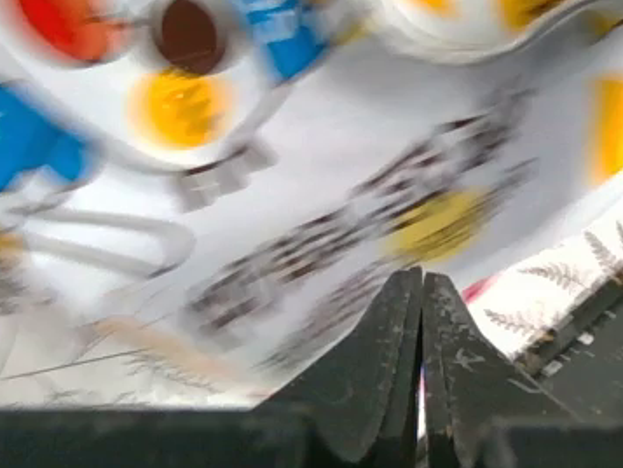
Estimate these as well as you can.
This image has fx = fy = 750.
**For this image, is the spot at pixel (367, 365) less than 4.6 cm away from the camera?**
no

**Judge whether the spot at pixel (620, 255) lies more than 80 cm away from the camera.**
no

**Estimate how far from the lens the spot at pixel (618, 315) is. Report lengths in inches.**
15.5 in

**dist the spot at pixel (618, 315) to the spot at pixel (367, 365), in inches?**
13.4 in

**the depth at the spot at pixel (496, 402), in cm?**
8.2 cm

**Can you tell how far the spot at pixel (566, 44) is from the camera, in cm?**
16.8 cm

